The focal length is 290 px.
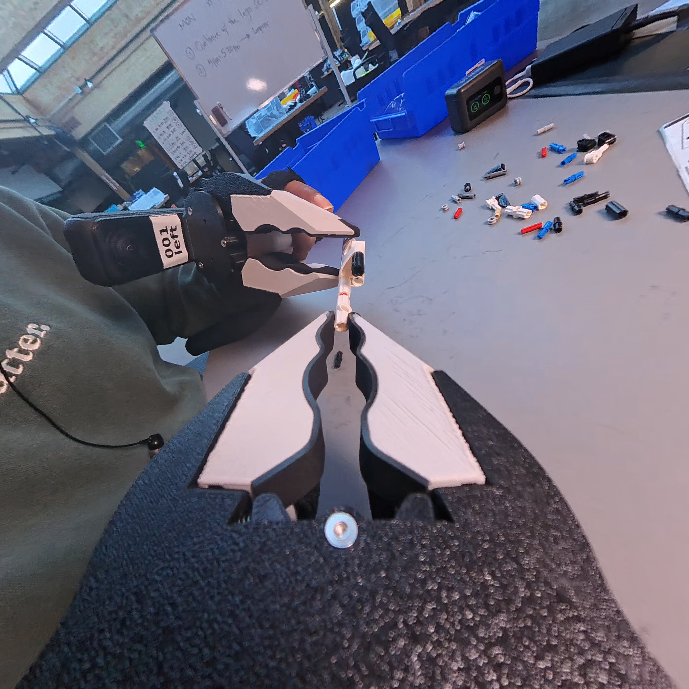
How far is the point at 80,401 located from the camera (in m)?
0.226

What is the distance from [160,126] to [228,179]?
2502 millimetres

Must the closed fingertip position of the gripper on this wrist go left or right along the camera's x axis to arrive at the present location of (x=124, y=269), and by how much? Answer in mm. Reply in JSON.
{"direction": "left", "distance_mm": 152}

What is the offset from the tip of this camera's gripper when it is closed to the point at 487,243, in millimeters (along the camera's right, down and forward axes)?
(131, -78, 112)

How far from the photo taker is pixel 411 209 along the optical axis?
1.266ft

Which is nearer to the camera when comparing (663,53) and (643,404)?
(643,404)

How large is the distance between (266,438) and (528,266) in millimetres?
238

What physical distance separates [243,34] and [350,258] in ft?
8.487

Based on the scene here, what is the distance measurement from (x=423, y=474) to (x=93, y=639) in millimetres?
60

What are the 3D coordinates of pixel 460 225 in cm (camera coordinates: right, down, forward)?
(12.3, -12.6, 30.5)

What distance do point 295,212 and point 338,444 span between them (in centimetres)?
16.1

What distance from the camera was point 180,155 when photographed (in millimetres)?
2054

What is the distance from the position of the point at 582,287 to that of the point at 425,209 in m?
0.231

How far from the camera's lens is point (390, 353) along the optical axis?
10.5cm

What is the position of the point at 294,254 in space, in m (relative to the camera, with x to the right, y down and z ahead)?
(-0.048, -0.086, 0.279)

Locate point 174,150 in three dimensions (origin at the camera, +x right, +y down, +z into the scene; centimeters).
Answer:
(-119.7, -136.9, 203.6)

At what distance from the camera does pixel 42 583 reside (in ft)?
0.516

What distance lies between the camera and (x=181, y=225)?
243 mm

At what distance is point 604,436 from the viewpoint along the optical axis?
13.6cm

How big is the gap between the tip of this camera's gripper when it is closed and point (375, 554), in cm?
11.5

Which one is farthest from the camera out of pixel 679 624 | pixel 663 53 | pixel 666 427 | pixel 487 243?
pixel 663 53

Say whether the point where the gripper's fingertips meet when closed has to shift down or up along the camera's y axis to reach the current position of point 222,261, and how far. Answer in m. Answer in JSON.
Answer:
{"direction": "up", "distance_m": 0.054}

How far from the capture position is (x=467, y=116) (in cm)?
43.9

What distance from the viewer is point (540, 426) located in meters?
0.152

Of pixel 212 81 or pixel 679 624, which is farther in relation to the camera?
pixel 212 81

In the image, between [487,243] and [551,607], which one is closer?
[551,607]

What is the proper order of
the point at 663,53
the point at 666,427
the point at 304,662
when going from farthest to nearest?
the point at 663,53 → the point at 666,427 → the point at 304,662
